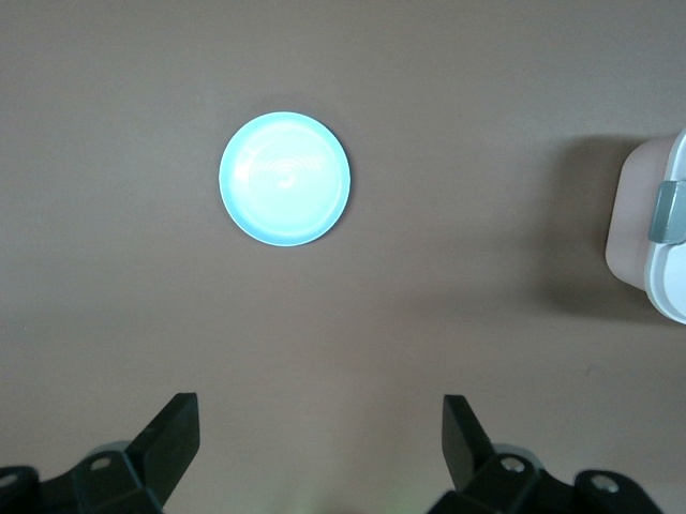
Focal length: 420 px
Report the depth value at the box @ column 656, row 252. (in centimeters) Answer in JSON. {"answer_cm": 43.8}
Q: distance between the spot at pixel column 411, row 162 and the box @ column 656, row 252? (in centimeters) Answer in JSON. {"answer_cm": 30.8}
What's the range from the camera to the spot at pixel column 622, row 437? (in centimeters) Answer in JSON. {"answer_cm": 63.2}
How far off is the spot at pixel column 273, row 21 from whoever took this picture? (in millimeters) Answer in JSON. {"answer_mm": 560}
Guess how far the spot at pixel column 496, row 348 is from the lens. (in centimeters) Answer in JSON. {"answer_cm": 62.0}
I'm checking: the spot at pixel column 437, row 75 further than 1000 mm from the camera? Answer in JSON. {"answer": false}
